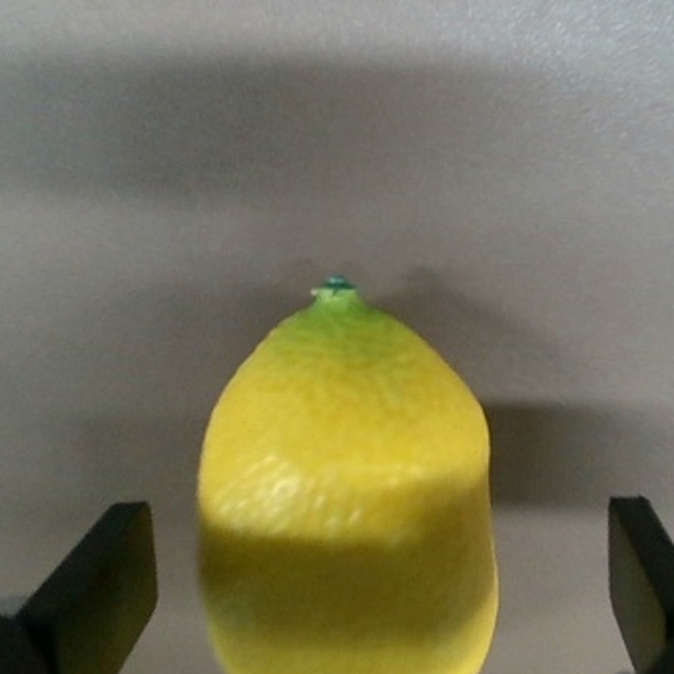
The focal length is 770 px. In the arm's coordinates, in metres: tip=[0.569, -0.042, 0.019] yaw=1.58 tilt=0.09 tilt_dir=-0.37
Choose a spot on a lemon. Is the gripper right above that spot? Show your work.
Lemon: pixel (343, 485)
Spot straight below the gripper: (382, 509)
Error right in the image ≈ -0.002 m
Error up in the image ≈ 0.027 m
Image right, in the arm's axes = (cos(yaw), sin(yaw)) = (cos(1.58), sin(1.58)) = (-0.009, 1.000)
Image up, in the arm's axes = (-sin(yaw), cos(yaw)) = (-1.000, -0.009)
Move = error right × image right + error up × image up = -0.002 × (-0.009, 1.000) + 0.027 × (-1.000, -0.009) = (-0.027, -0.002) m
Goal = tip + move = (0.569, -0.042) + (-0.027, -0.002) = (0.542, -0.044) m
Distance to move = √((-0.027)² + (-0.002)²) = 0.027 m
Lined up (within 0.02 m)? 0.027 ≥ 0.02, so no
